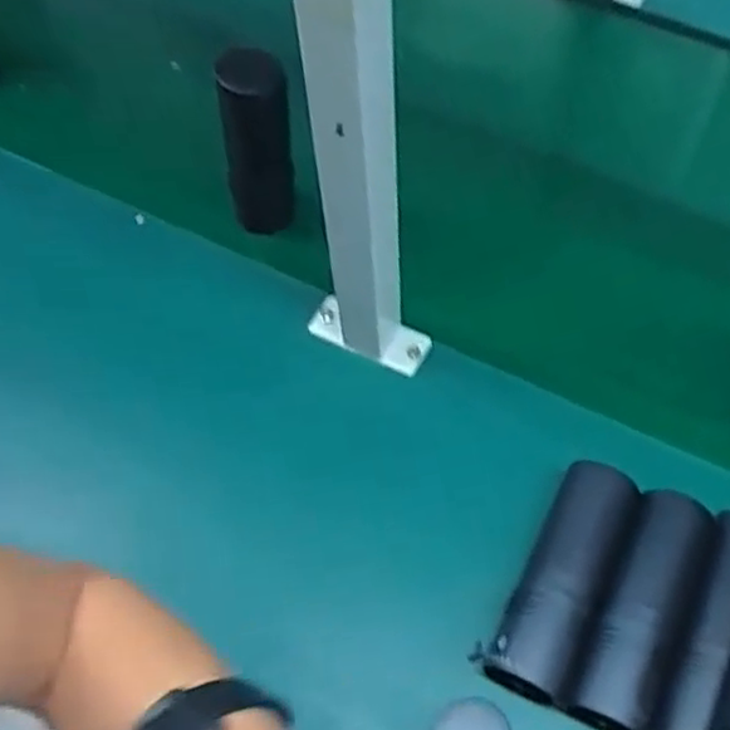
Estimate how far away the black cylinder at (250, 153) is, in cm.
68.9
